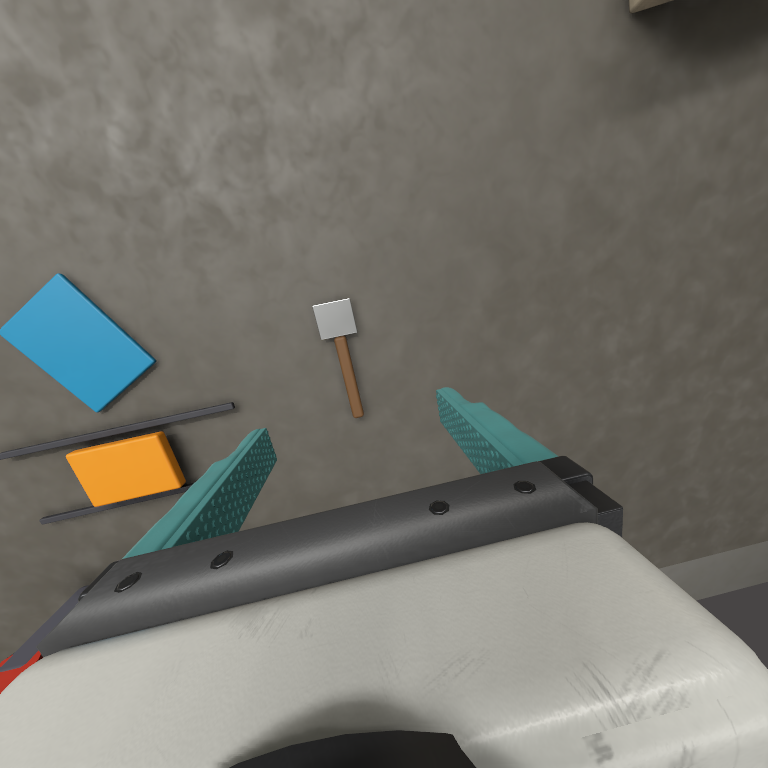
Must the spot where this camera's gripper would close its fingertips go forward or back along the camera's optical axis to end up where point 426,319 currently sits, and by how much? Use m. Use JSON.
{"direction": "forward", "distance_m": 0.237}

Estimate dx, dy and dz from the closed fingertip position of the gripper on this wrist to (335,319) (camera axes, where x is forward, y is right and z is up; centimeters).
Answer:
(21.7, -5.2, 12.0)

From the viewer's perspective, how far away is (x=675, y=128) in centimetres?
38.6

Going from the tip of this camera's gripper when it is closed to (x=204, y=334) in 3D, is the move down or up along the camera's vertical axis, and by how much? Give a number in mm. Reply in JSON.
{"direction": "up", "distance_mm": 97}

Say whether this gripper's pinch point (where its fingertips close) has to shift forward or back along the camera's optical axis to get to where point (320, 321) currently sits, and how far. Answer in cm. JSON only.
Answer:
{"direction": "forward", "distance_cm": 21.6}

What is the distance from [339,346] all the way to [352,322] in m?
0.040

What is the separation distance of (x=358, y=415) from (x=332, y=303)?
17.2cm

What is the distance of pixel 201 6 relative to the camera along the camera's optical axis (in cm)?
31.0

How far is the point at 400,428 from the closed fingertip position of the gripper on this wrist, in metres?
0.286

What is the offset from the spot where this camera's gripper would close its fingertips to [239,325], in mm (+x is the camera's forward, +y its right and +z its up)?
(215, -188, 111)

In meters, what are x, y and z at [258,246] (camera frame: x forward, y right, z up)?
(0.375, -0.169, 0.185)

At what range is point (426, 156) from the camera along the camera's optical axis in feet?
1.202

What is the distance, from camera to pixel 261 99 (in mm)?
335

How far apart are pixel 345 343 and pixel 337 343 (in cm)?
1.2

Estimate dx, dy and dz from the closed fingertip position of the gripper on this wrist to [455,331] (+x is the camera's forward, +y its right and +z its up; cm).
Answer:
(24.6, 12.9, 10.8)

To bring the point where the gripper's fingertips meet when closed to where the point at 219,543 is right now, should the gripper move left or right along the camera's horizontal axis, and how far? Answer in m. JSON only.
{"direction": "left", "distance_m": 0.022}

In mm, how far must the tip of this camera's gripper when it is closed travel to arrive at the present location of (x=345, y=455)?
300

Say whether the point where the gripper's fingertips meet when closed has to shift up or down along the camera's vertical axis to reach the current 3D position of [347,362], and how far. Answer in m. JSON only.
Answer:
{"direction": "up", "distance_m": 0.059}

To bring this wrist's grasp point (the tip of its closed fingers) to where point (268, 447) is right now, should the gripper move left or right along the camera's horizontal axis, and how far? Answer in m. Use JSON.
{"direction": "left", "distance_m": 0.054}

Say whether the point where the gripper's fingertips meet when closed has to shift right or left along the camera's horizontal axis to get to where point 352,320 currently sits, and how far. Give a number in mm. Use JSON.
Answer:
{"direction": "left", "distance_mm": 27}
